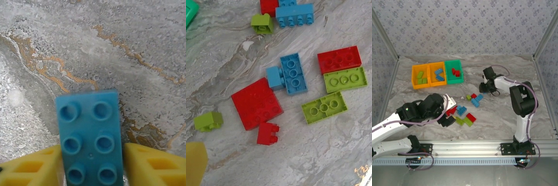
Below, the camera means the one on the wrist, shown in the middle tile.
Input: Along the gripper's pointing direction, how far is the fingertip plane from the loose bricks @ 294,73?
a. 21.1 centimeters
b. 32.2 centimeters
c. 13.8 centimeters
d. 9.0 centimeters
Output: a. 21.1 centimeters
